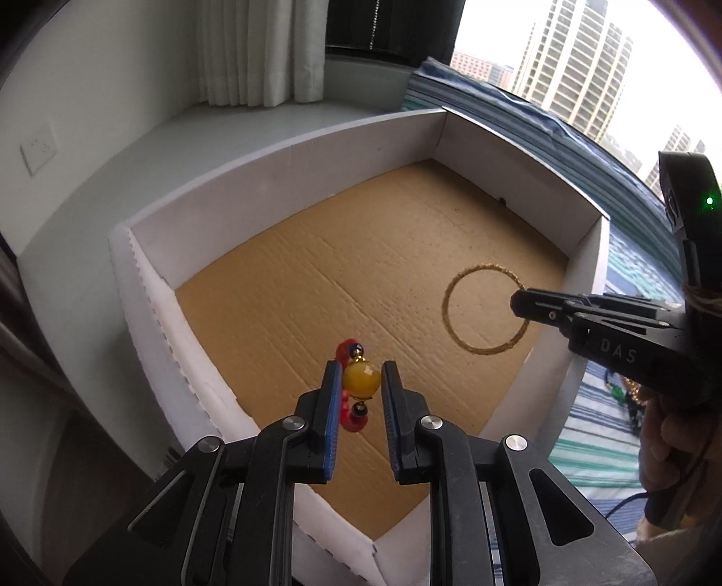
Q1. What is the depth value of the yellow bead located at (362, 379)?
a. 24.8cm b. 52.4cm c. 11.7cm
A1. c.

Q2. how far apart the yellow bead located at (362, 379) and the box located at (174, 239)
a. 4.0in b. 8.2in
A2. b.

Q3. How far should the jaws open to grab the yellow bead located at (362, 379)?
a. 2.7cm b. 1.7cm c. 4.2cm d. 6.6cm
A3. b.

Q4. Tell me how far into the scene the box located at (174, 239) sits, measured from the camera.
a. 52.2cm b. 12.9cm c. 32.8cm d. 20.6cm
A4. d.

